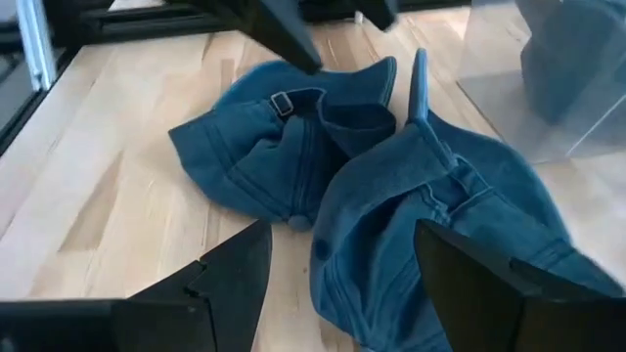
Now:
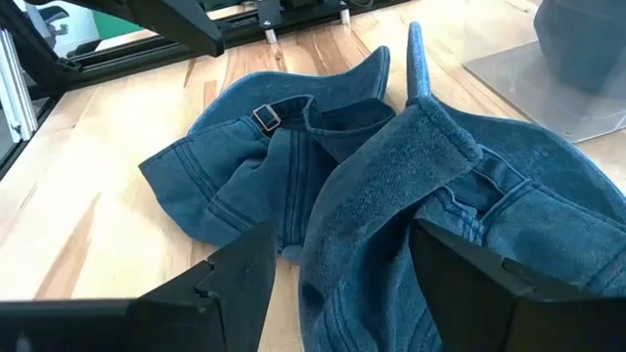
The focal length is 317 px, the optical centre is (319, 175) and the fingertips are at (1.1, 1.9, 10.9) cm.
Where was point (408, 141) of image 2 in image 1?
[406, 151]
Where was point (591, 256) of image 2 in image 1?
[524, 249]
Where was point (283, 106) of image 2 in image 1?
[297, 95]
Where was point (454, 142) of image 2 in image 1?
[438, 156]
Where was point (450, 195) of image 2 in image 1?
[429, 191]
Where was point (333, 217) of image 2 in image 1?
[340, 199]
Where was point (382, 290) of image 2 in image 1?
[370, 254]
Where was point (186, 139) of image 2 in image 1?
[211, 113]
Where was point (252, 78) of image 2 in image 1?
[271, 65]
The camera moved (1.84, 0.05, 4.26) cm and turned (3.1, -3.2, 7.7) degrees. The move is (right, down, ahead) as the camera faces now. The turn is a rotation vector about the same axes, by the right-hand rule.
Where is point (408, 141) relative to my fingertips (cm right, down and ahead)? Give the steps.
Match in image 1: (406, 151)
Lens distortion: small
Corrected for the turn = (406, 151) rotated by (-3.1, 3.2, -7.7) degrees = (422, 155)
Parallax in x = 422 − 408 = 14 px
Pixels from centre = 422 − 319 = 103 px
Depth = (focal length × move right − pixels from centre × move ahead) / parallax = (317 × 1.84 − 103 × 4.26) / 14 = (583.28 − 438.78) / 14 = 144.5 / 14 = 10.3 cm
Right of the camera = (x − centre x) × depth / focal length = (408 − 319) × 10.3 / 317 = 2.9 cm
Down from the camera = (y − centre y) × depth / focal length = (141 − 175) × 10.3 / 317 = -1.1 cm
Offset = (right, down, depth) − fingertips = (2.9, -1.1, 10.3) − (1.1, 1.9, 10.9) = (1.8, -3.0, -0.6) cm
If I closed now, would that point be between the fingertips? no
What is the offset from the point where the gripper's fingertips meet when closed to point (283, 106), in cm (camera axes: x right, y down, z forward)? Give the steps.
Match in image 1: (297, 95)
Lens distortion: small
Corrected for the turn = (297, 95) rotated by (-3.1, 3.2, -7.7) degrees = (306, 116)
Parallax in x = 306 − 283 = 23 px
Pixels from centre = 306 − 319 = -13 px
Depth = (focal length × move right − pixels from centre × move ahead) / parallax = (317 × 1.84 − (-13) × 4.26) / 23 = (583.28 − (-55.38)) / 23 = 638.66 / 23 = 27.8 cm
Right of the camera = (x − centre x) × depth / focal length = (283 − 319) × 27.8 / 317 = -3.2 cm
Down from the camera = (y − centre y) × depth / focal length = (106 − 175) × 27.8 / 317 = -6.1 cm
Offset = (right, down, depth) − fingertips = (-3.2, -6.1, 27.8) − (1.1, 1.9, 10.9) = (-4.3, -8.0, 16.9) cm
If I closed now, would that point be between the fingertips? no
